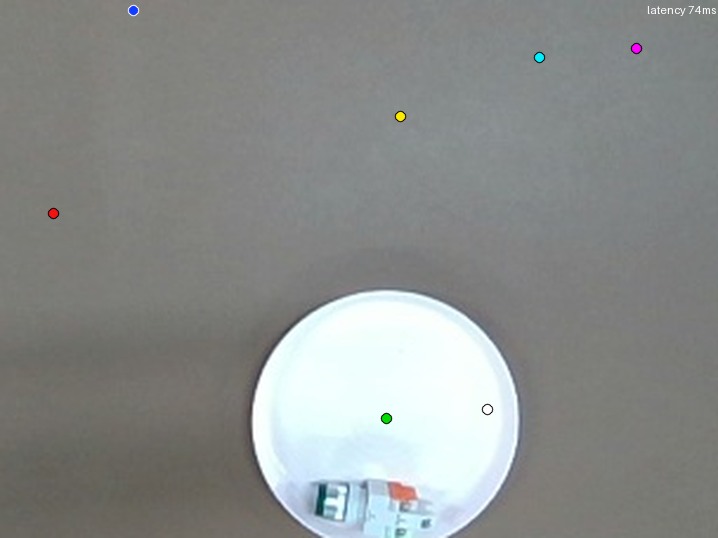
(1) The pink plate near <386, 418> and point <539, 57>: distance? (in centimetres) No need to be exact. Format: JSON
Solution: {"value_cm": 27}
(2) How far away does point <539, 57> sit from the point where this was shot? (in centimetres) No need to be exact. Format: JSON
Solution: {"value_cm": 64}
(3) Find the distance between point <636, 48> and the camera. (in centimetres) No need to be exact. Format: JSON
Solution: {"value_cm": 65}
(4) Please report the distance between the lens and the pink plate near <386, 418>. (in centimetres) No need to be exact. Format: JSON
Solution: {"value_cm": 65}
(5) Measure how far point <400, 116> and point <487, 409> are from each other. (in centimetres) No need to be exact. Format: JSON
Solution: {"value_cm": 21}
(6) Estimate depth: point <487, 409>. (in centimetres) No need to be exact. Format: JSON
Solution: {"value_cm": 65}
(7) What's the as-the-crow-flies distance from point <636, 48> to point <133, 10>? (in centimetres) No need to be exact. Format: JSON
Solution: {"value_cm": 35}
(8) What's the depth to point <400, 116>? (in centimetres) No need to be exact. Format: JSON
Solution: {"value_cm": 64}
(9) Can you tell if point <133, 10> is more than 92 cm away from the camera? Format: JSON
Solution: {"value": false}
